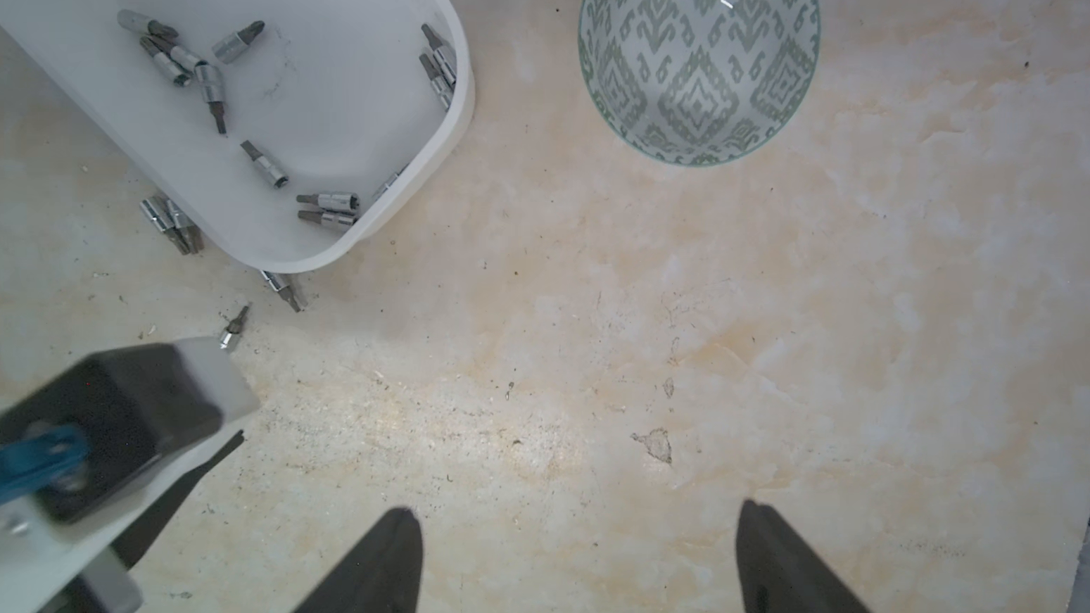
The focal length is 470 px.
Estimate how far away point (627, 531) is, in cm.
31.7
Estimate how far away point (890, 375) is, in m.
0.30
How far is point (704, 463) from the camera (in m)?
0.31
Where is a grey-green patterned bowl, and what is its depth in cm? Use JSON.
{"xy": [699, 9], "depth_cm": 27.3}
